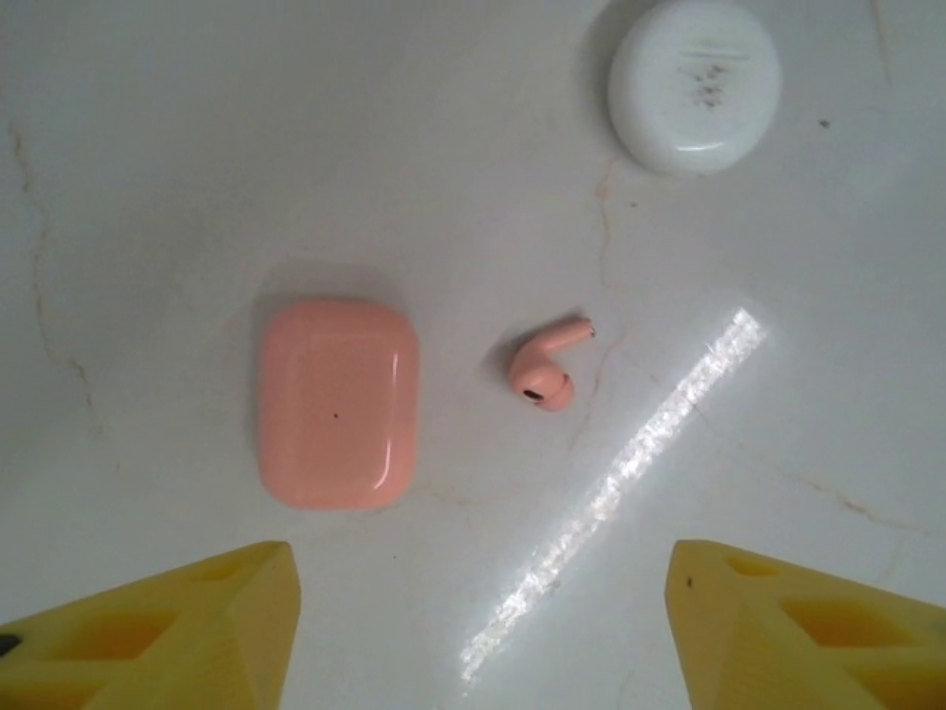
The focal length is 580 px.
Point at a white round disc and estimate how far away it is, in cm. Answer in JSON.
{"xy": [695, 82], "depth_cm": 15.8}
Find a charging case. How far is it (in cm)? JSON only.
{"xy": [337, 401], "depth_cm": 15.7}
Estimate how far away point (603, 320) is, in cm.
18.5
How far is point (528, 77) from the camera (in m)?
0.172
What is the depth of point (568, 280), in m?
0.182
